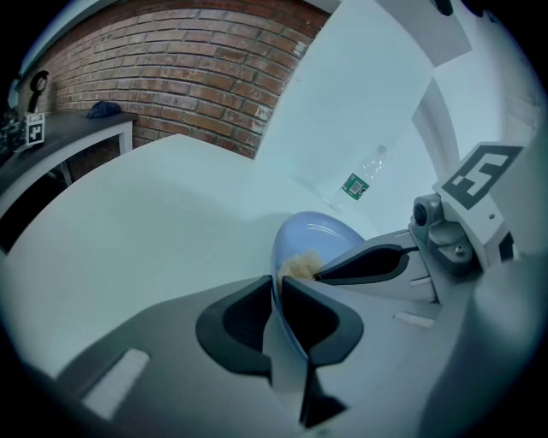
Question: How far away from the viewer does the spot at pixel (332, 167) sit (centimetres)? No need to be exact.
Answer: 39cm

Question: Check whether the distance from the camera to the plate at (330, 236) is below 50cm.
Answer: yep

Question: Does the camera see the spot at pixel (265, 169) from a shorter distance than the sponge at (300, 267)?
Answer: nope

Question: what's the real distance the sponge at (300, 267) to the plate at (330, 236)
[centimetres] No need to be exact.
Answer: 14cm

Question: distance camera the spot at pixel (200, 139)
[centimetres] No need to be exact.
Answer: 47cm

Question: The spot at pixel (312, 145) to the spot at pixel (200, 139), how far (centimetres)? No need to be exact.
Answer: 47cm

